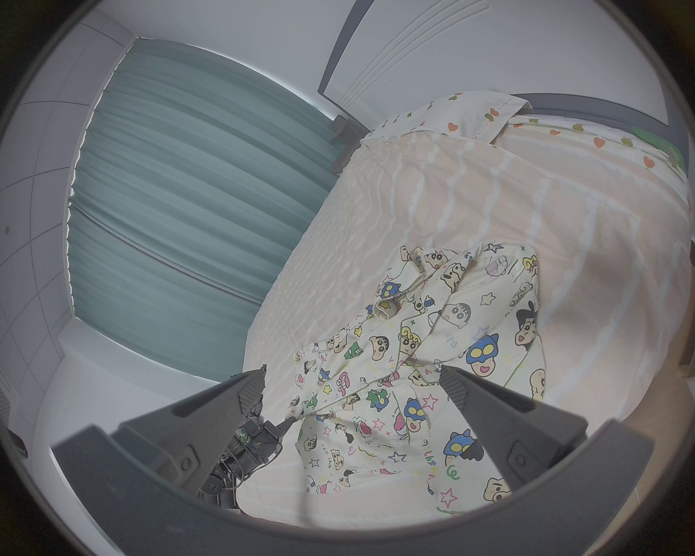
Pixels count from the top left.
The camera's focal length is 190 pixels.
From where the camera stands, is the spot at (218, 356) or the spot at (329, 223) closer?
The spot at (329, 223)
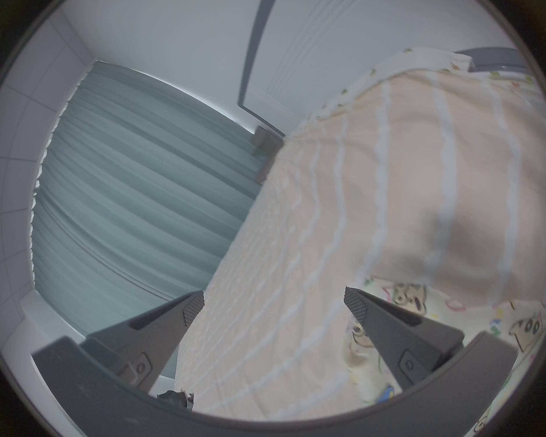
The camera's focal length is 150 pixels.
From where the camera stands, is the spot at (151, 280) or the spot at (347, 200) closer?
The spot at (347, 200)
